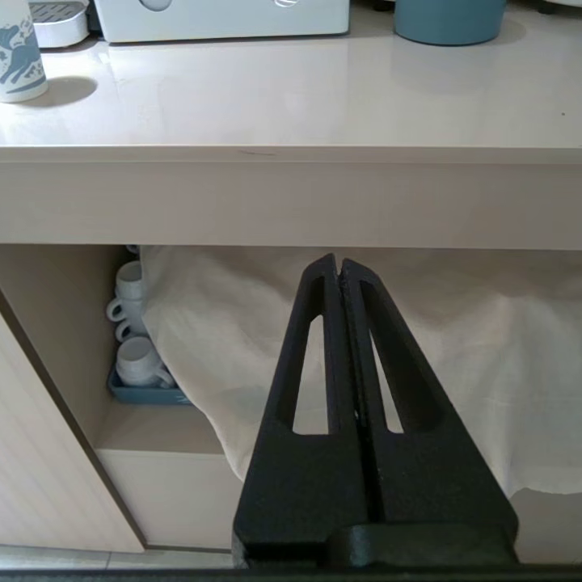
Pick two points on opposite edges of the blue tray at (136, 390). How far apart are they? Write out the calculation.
True size: about 12.5 cm
Endpoints: (107, 382), (182, 404)
Size in pixels = sqrt((182 - 107)^2 + (404 - 382)^2) = 78 px
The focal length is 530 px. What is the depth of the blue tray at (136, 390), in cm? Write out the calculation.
Distance from the camera = focal length * true size / size in pixels = 530 * 12.5 / 78 = 84.9 cm
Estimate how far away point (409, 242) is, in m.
0.49
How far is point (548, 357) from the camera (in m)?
0.71
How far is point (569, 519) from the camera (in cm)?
85.5
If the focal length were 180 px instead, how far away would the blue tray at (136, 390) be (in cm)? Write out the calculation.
Distance from the camera = focal length * true size / size in pixels = 180 * 12.5 / 78 = 28.8 cm
